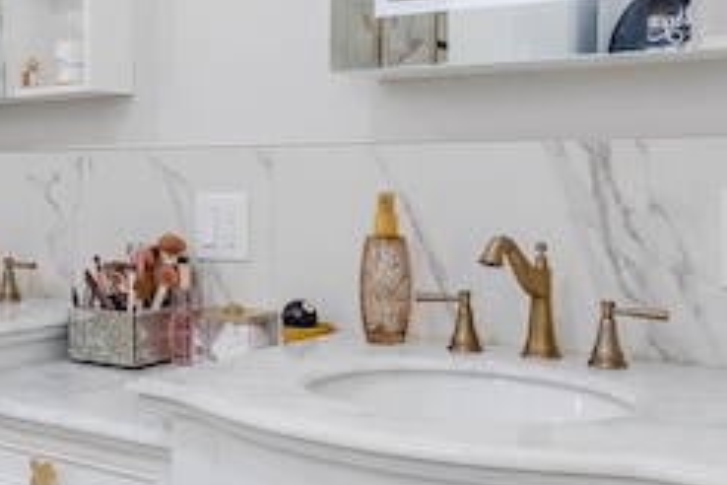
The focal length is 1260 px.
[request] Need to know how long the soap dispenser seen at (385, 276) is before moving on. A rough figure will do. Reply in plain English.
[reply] 0.2 m or so.
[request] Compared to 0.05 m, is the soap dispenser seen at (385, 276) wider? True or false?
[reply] True.
